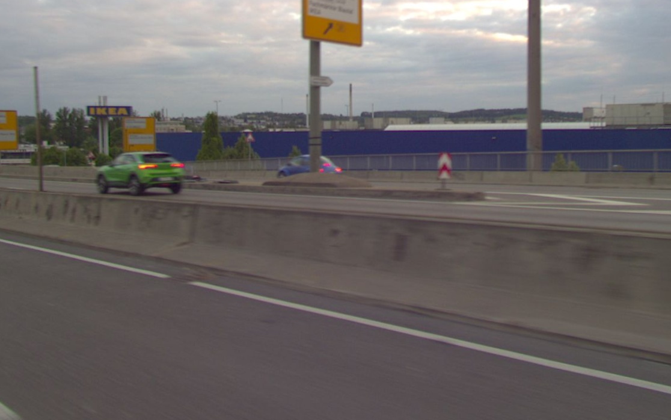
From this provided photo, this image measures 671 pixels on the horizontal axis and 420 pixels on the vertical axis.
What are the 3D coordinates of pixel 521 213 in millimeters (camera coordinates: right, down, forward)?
(4506, 80, 14332)

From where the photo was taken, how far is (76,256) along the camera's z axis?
10610 millimetres

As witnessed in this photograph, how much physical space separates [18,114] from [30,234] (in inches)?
1890

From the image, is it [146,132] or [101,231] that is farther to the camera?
[146,132]

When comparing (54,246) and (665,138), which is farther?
(665,138)

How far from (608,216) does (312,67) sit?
1172 centimetres

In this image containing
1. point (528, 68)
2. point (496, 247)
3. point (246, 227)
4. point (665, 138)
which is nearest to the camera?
point (496, 247)

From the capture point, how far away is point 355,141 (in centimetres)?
7599

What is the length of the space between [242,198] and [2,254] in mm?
11997

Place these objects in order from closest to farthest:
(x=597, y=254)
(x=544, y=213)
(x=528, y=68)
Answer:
(x=597, y=254), (x=544, y=213), (x=528, y=68)

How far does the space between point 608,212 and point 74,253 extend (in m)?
11.4

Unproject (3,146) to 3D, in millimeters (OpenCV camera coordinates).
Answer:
(-29585, -5630, 55029)

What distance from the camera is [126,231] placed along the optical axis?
434 inches

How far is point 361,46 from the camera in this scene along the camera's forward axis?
22258 mm

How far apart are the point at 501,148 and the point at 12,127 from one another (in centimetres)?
4703

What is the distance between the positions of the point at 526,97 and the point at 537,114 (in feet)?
3.33

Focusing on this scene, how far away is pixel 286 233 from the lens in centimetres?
806

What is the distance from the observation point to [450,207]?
16.7m

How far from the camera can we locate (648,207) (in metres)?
15.3

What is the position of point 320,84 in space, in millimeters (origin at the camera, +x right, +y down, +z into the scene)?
(-519, -4364, 21240)

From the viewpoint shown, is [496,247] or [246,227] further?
[246,227]

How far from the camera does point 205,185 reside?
67.4 ft

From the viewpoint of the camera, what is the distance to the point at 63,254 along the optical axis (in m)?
10.9
